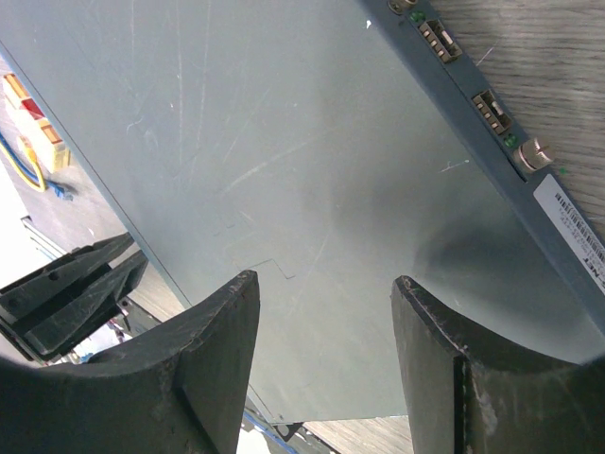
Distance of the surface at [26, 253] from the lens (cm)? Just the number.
90.7
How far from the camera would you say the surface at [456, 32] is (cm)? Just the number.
14.3
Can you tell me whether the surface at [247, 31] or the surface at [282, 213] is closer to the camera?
surface at [247, 31]
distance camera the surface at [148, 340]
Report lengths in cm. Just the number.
8.7
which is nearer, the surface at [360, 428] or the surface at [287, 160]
surface at [287, 160]
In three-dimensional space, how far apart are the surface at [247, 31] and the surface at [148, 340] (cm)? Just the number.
11.9
